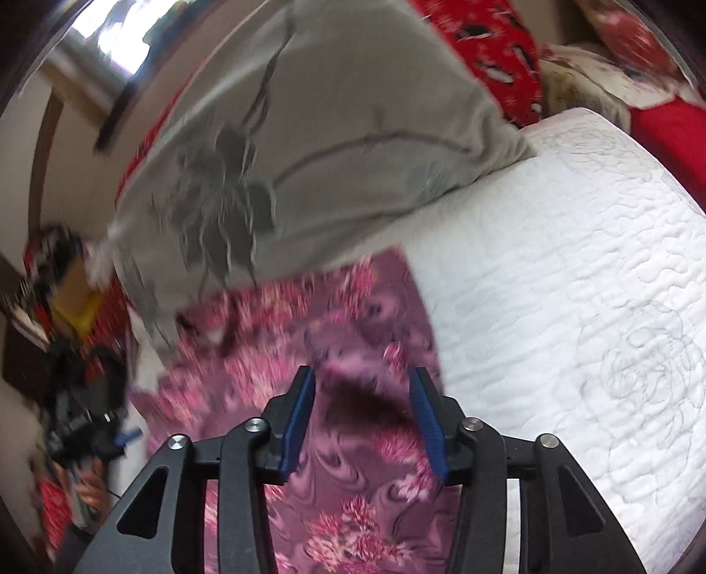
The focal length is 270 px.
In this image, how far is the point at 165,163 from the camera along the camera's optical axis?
0.23 m

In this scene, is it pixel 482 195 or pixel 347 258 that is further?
pixel 347 258

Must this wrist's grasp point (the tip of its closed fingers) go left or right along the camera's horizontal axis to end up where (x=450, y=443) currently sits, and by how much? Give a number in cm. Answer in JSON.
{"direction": "right", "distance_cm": 2.7}

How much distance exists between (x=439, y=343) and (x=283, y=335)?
137 mm

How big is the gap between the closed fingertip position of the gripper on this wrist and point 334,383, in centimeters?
4.8

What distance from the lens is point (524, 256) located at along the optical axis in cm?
15.7

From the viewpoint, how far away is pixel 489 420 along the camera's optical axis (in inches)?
4.84

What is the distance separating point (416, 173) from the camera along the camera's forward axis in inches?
8.25

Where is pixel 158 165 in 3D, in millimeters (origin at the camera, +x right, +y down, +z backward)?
(-236, -161, -229)

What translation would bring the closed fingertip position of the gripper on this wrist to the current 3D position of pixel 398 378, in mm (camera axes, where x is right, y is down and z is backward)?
(23, 9, -23)

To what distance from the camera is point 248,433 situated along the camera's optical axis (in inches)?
2.75

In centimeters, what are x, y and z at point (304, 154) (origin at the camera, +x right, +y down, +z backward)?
(-4.4, -12.4, -20.5)

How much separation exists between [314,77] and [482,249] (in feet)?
0.62

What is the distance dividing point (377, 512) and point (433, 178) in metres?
0.25

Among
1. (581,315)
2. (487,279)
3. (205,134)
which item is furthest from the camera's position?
(205,134)

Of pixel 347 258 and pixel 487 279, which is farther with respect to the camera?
pixel 347 258

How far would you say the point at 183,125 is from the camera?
197mm

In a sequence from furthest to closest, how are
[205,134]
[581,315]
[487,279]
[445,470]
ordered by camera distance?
[205,134] → [487,279] → [581,315] → [445,470]

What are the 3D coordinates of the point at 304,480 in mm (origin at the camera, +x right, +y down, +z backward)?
(-35, 121, -151)

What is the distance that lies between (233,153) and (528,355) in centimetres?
28.6

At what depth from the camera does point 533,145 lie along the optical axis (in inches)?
7.70

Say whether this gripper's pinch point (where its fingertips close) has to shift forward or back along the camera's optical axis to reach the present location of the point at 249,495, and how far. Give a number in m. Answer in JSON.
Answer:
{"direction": "back", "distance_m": 0.081}

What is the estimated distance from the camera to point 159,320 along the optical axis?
1.173ft

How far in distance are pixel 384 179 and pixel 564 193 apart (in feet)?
0.50

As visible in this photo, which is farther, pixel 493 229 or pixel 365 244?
pixel 365 244

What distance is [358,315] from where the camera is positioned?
186 millimetres

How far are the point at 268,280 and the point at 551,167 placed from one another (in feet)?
0.99
